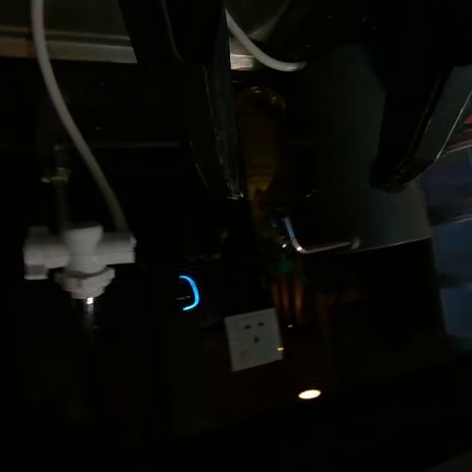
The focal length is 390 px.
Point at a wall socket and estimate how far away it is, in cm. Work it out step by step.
Position in the image: (255, 343)
Edge pixels: (249, 313), (258, 365)
Apparent span = sqrt((258 - 249)^2 + (365 - 313)^2) = 53 px
Real span: about 8.0 cm
Depth = focal length * real span / apparent span = 390 * 8.0 / 53 = 58.9 cm
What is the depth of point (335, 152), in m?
0.46
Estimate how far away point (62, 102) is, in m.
0.42
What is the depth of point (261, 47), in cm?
49.2
